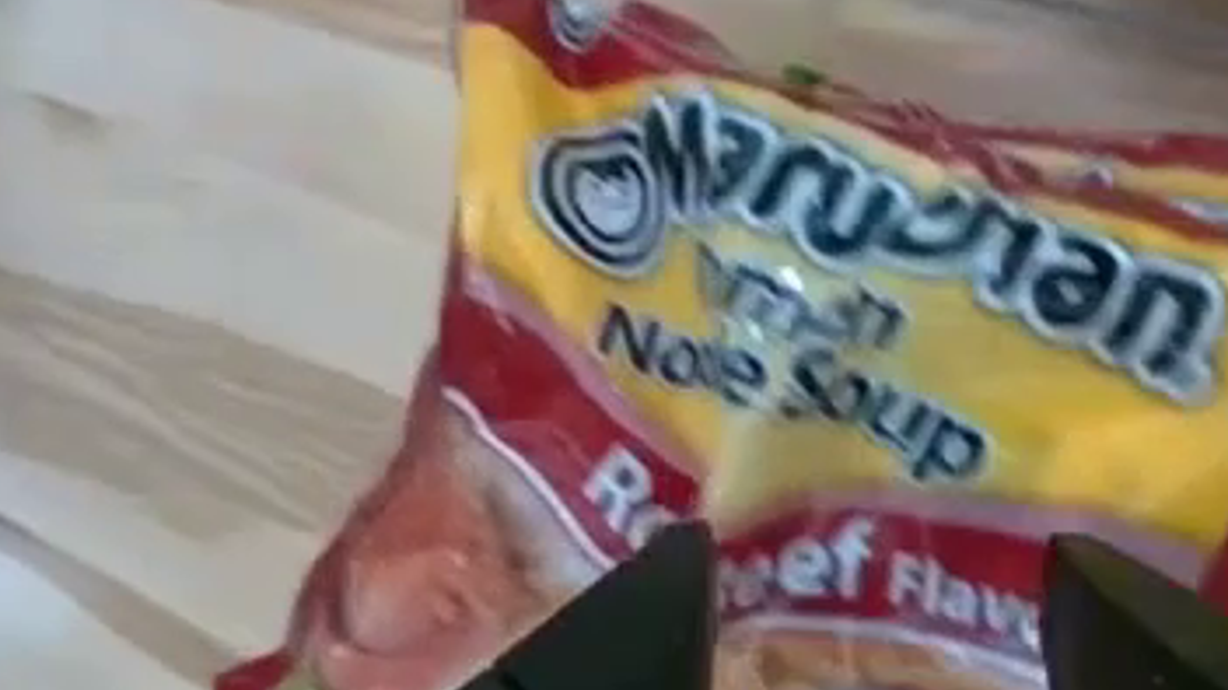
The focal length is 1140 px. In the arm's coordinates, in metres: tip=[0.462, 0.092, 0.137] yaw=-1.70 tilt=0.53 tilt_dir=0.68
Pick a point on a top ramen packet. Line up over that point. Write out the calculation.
Top ramen packet: at (879, 471)
Spot straight below the gripper: (941, 549)
Gap right in the image ≈ -0.007 m
Gap up in the image ≈ 0.009 m
Image right, in the arm's axes = (cos(yaw), sin(yaw)) = (cos(-1.70), sin(-1.70)) = (-0.129, -0.992)
Image up, in the arm's axes = (-sin(yaw), cos(yaw)) = (0.992, -0.129)
Move = gap right × image right + gap up × image up = -0.007 × (-0.129, -0.992) + 0.009 × (0.992, -0.129) = (0.010, 0.006) m
New position = tip + move = (0.462, 0.092) + (0.010, 0.006) = (0.472, 0.098) m
Length of the move = √(0.010² + 0.006²) = 0.012 m
Lined up before moving (within 0.02 m)? 0.012 < 0.02, so yes
